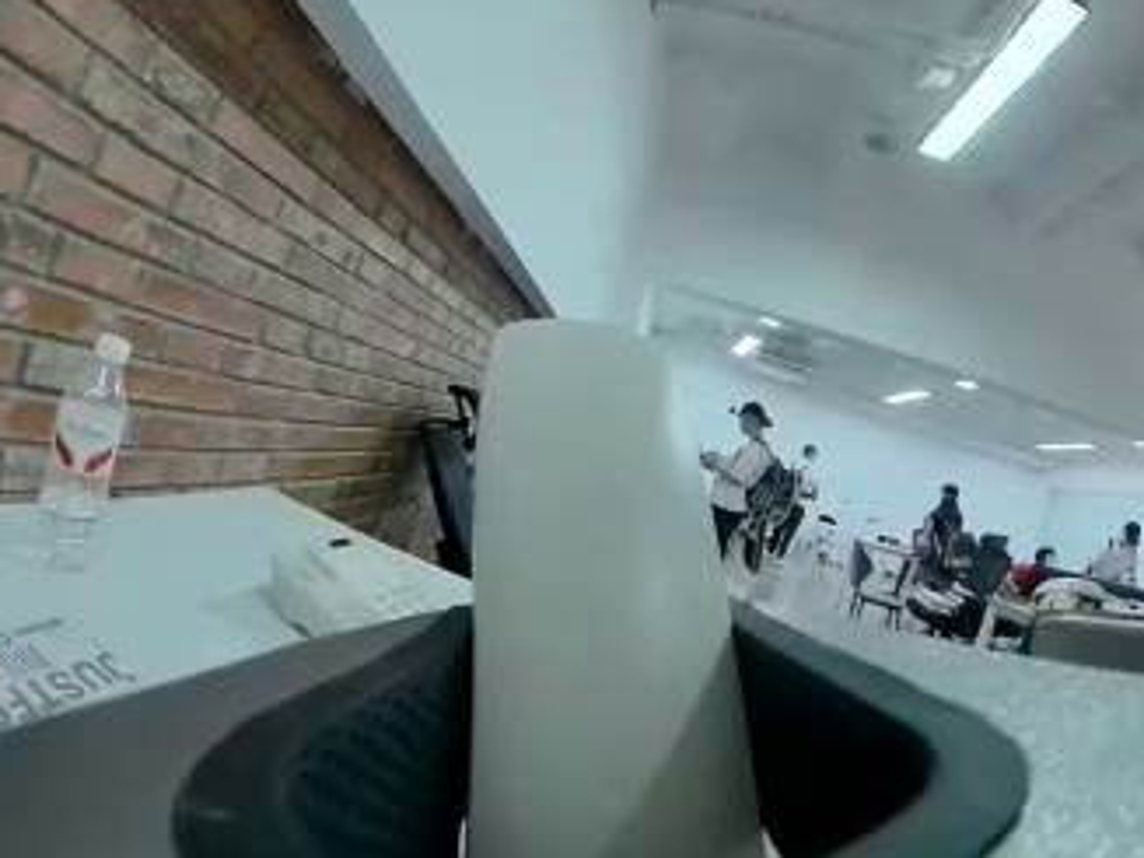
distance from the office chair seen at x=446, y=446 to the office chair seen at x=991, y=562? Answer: ~167.7 inches
